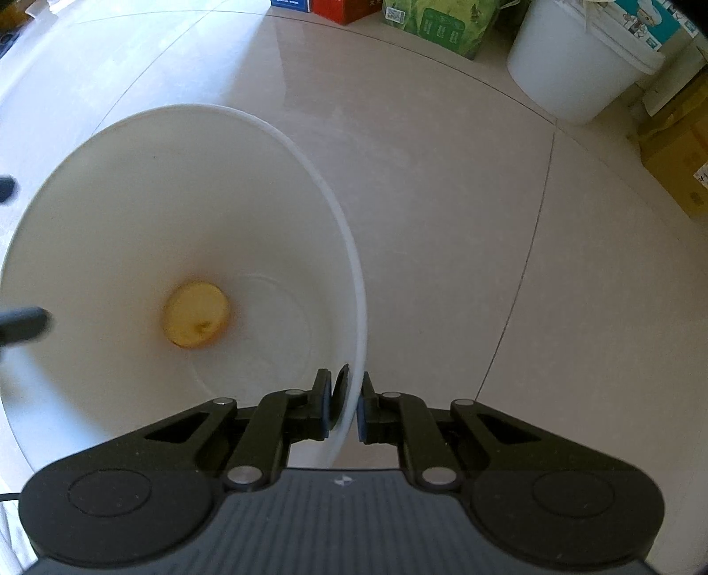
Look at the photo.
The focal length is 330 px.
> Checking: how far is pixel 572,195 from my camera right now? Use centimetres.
Its depth is about 41.6 cm.
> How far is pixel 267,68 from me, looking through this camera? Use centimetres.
That's 45.1 cm.
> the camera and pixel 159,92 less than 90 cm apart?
Yes
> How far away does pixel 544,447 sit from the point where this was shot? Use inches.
2.4 in, roughly.
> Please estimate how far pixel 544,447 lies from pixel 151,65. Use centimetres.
Around 79.6 cm, point to point.
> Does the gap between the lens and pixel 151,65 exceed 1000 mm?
No
